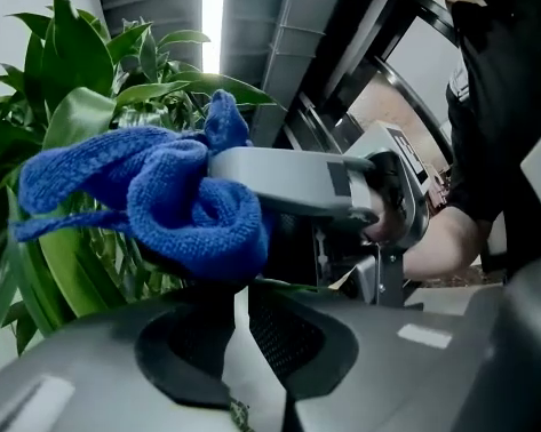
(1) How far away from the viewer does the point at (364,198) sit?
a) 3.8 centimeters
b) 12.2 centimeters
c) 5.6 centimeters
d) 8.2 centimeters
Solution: b
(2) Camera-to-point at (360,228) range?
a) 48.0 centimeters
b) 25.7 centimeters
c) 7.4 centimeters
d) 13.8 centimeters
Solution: d
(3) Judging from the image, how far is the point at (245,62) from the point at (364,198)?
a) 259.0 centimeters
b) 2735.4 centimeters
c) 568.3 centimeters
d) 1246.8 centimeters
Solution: a
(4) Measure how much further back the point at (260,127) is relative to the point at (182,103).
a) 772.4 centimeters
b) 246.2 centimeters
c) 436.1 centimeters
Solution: b
